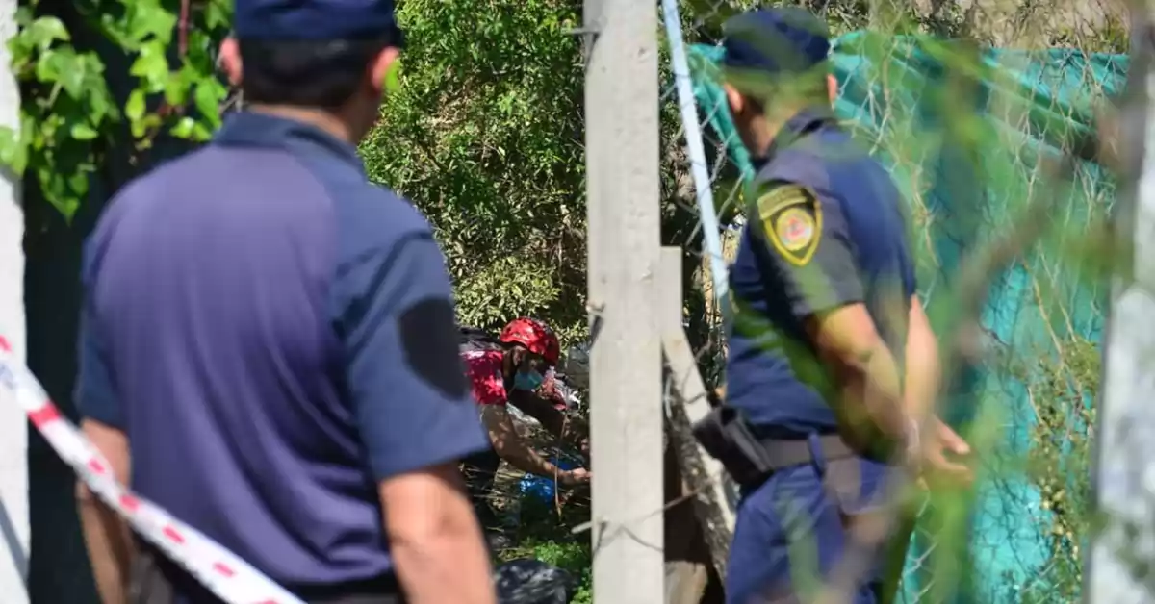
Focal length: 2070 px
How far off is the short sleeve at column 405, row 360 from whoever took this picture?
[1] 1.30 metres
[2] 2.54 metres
2
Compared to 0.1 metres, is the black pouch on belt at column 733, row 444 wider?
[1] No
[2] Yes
1
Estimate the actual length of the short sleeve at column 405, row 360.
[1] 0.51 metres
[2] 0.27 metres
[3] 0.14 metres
2
